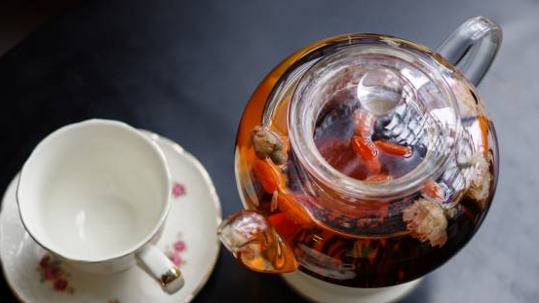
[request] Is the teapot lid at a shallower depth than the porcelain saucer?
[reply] yes
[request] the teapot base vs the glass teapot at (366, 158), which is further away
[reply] the teapot base
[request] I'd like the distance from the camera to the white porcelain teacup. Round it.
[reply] 64cm
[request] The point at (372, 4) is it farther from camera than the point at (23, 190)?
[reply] yes
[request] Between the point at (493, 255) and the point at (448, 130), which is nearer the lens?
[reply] the point at (448, 130)
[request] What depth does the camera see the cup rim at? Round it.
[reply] 58cm
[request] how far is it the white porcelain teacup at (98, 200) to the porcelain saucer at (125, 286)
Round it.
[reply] 6cm
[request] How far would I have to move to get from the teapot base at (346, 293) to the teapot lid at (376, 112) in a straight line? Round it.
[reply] 13cm
